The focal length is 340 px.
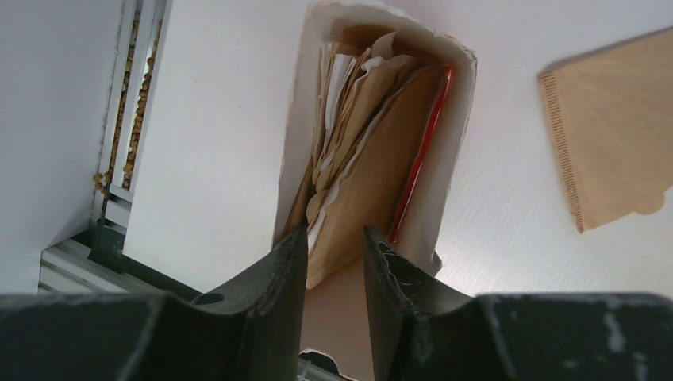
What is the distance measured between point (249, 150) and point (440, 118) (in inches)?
5.56

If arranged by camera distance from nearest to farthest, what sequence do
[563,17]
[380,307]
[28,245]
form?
1. [380,307]
2. [563,17]
3. [28,245]

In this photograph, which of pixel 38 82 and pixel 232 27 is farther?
pixel 38 82

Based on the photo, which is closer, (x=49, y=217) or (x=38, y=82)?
(x=38, y=82)

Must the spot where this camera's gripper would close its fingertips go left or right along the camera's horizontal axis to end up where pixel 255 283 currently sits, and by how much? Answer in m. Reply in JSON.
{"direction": "left", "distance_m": 0.019}

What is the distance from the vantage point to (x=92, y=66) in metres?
0.29

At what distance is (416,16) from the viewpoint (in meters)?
0.21

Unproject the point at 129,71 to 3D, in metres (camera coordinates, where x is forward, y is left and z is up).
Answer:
(0.300, 0.185, 0.107)

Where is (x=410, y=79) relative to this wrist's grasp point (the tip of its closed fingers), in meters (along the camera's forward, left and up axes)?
(0.033, -0.040, 0.078)

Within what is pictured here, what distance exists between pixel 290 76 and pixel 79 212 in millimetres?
286

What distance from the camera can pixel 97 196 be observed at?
14.28 inches

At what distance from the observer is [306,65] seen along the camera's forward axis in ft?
0.38

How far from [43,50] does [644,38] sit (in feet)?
1.31

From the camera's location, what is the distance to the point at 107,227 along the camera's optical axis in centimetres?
33.7

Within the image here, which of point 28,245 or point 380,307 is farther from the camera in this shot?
point 28,245

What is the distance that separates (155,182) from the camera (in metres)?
0.29

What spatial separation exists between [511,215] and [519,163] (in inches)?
1.48

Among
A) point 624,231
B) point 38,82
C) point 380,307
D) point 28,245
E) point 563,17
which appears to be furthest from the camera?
point 28,245

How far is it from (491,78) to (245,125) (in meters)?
0.17

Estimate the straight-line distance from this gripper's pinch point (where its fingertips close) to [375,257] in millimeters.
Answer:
46

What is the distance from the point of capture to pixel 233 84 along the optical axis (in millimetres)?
249

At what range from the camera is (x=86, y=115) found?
309 mm

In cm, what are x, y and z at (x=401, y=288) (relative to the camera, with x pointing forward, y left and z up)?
(7.9, -1.5, -2.2)

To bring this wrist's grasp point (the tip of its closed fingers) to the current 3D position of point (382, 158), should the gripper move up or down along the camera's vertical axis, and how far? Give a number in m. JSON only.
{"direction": "up", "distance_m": 0.036}

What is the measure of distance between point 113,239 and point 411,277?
1.138ft

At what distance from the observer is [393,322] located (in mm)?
64

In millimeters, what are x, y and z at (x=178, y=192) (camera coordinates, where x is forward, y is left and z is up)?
(286, 134, 0)
